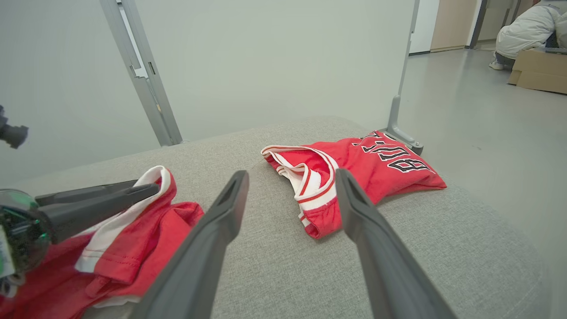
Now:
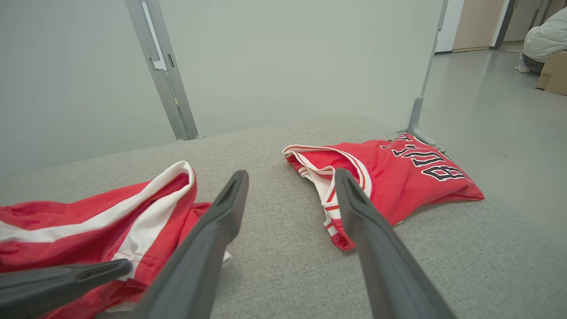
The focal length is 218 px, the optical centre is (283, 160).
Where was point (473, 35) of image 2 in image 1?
[449, 35]
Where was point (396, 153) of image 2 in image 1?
[365, 149]
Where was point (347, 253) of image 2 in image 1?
[319, 241]
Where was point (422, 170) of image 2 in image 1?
[388, 163]
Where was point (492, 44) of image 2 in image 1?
[468, 43]
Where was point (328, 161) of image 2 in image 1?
[302, 159]
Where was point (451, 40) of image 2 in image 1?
[428, 41]
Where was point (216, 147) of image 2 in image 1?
[198, 151]
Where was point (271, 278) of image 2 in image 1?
[250, 268]
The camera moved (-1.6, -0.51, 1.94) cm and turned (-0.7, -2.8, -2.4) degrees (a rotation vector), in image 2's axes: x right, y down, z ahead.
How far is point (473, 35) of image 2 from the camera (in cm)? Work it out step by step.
Match in image 1: (449, 35)
Lens distortion: too large to triangulate
Depth by eye ≈ 291.0 cm
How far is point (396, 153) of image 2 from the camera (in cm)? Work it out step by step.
Match in image 1: (365, 149)
Lens distortion: small
Corrected for the turn = (365, 149) rotated by (0.7, 2.8, 2.4) degrees = (378, 150)
Disparity in x = 378 - 396 = -18 px
Pixels from centre = 378 - 283 = 95 px
Depth = (focal length × move right - pixels from centre × move ahead) / disparity = (218 × (-1.6) - 95 × 1.94) / (-18) = (-348.8 - 184.3) / (-18) = -533.1 / (-18) = 29.6 cm
